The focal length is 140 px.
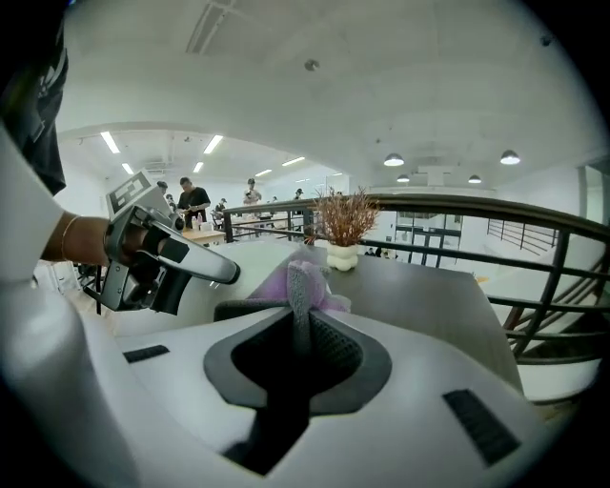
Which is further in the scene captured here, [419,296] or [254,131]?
[254,131]

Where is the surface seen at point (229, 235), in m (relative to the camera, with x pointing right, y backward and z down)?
(-1.050, -1.995, -0.036)

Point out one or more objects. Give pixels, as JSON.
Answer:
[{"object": "purple cloth", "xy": [301, 279]}]

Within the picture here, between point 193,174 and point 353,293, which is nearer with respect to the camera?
point 353,293

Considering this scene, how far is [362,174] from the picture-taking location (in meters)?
5.348

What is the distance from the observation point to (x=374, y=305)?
27.8 centimetres

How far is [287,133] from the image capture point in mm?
2491

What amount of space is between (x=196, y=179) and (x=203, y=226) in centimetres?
529.3

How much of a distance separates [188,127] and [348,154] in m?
4.348

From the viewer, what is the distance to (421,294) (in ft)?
0.937

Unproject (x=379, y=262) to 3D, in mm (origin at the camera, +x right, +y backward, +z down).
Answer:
(305, -512, 93)

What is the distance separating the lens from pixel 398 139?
142.34 inches

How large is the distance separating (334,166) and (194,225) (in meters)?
3.777

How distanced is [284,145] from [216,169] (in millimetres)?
4710

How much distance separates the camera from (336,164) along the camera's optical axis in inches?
154.18

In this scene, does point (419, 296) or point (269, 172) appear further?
point (269, 172)

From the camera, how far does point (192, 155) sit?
13.369 ft

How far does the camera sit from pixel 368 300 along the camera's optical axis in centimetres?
29.7
